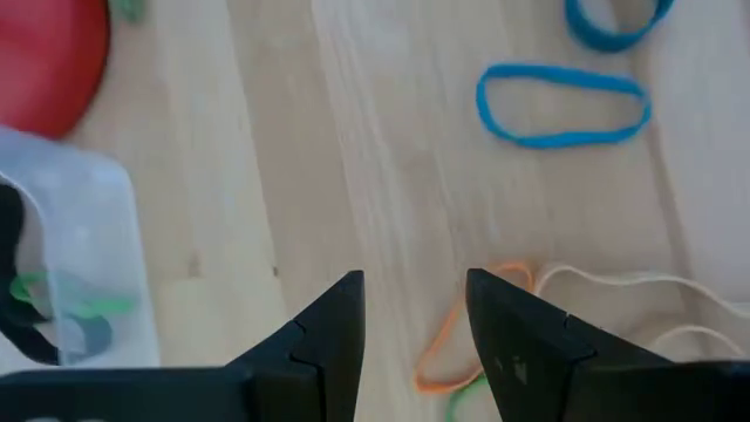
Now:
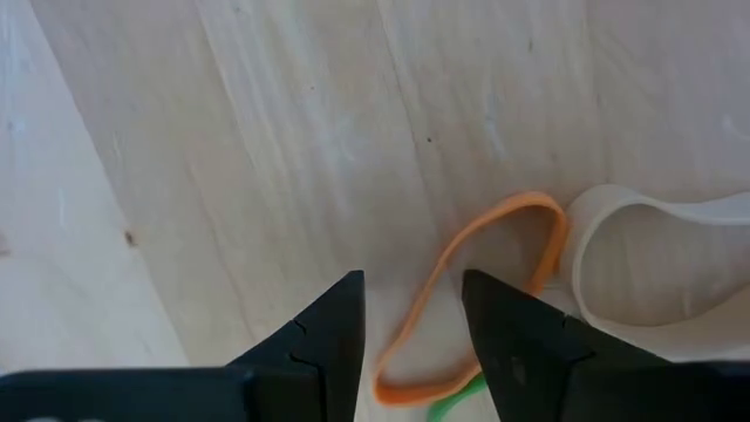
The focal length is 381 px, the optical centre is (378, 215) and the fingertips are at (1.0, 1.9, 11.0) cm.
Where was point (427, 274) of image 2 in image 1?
[453, 304]
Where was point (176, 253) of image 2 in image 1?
[302, 282]
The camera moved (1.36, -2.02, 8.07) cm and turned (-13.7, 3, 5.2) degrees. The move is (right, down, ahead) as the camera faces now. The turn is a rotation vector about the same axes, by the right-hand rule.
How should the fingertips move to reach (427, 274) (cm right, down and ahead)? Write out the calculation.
Match in image 1: (453, 304)
Lens distortion: small
With the camera's turn undone = (453, 304) rotated by (13.7, -3, -5.2) degrees = (434, 205)
Parallax in y = 205 − 274 = -69 px
Pixels from centre = 205 − 215 = -10 px
Depth = (focal length × move down − pixels from centre × move ahead) / parallax = (381 × (-2.02) − (-10) × 8.07) / (-69) = (-769.62 − (-80.7)) / (-69) = -688.92 / (-69) = 10.0 cm
Right of the camera = (x − centre x) × depth / focal length = (427 − 378) × 10.0 / 381 = 1.3 cm
Down from the camera = (y − centre y) × depth / focal length = (274 − 215) × 10.0 / 381 = 1.5 cm
Offset = (right, down, depth) − fingertips = (1.3, 1.5, 10.0) − (1.0, 1.9, 11.0) = (0.3, -0.4, -1.0) cm
Between the fingers? yes
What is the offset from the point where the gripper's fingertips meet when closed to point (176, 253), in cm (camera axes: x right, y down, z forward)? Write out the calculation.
Match in image 1: (302, 282)
Lens distortion: small
With the camera's turn undone = (302, 282) rotated by (13.7, -3, -5.2) degrees = (285, 198)
Parallax in x = 285 − 176 = 109 px
Pixels from centre = 285 − 378 = -93 px
Depth = (focal length × move right − pixels from centre × move ahead) / parallax = (381 × 1.36 − (-93) × 8.07) / 109 = (518.16 − (-750.51)) / 109 = 1268.67 / 109 = 11.6 cm
Right of the camera = (x − centre x) × depth / focal length = (176 − 378) × 11.6 / 381 = -6.2 cm
Down from the camera = (y − centre y) × depth / focal length = (253 − 215) × 11.6 / 381 = 1.2 cm
Offset = (right, down, depth) − fingertips = (-6.2, 1.2, 11.6) − (1.0, 1.9, 11.0) = (-7.2, -0.7, 0.6) cm
Between the fingers? no
